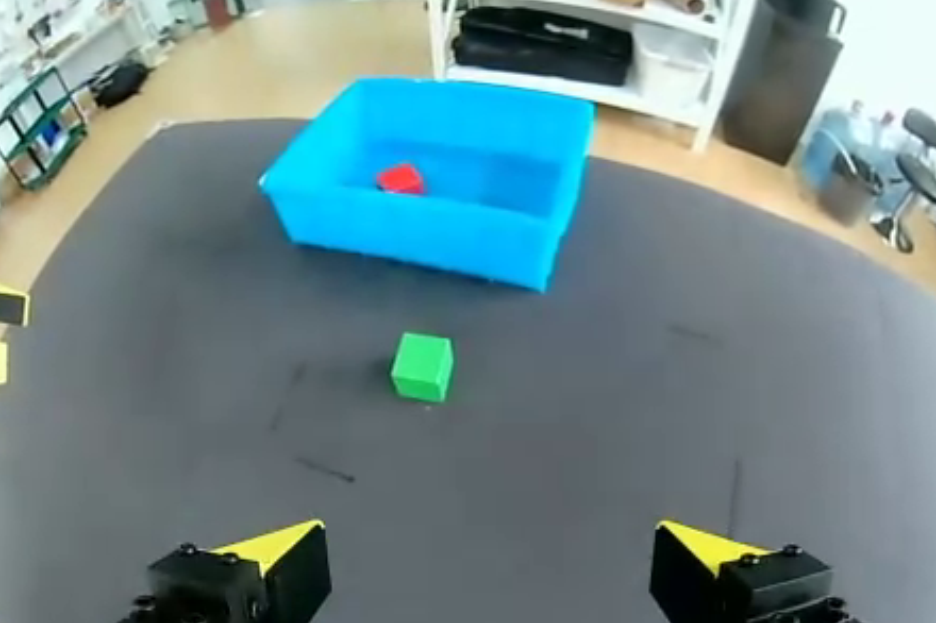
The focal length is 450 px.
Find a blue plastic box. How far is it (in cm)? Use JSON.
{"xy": [498, 154], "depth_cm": 38.9}
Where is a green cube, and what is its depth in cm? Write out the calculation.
Position in the image: (424, 366)
Edges: (414, 399), (430, 337)
Apparent span = √((430 - 414)² + (399 - 337)²) = 64 px
Real span ≈ 3.9 cm
Distance from the camera = focal length · real span / apparent span = 450 · 3.9 / 64 = 27.4 cm
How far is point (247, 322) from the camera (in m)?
0.306
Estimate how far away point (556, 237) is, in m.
0.269
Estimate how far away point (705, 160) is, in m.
1.526
